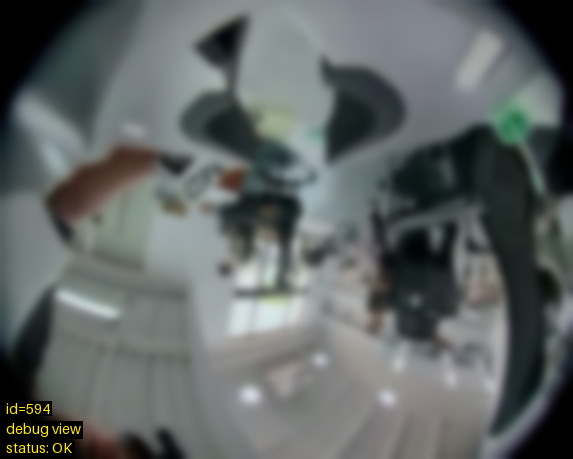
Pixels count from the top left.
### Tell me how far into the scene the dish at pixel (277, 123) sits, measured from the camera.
0.29 metres

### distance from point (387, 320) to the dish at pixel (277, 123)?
6.23 metres

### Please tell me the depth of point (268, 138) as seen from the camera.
0.99 metres

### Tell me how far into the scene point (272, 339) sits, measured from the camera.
4.47 metres

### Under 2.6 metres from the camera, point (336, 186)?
yes

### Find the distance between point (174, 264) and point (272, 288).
3.33 metres

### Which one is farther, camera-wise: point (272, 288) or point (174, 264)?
point (272, 288)

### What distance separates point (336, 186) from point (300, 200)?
0.80 metres

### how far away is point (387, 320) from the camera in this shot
3.82 metres

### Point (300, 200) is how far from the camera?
2.20 metres

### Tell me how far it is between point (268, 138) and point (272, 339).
6.13 metres

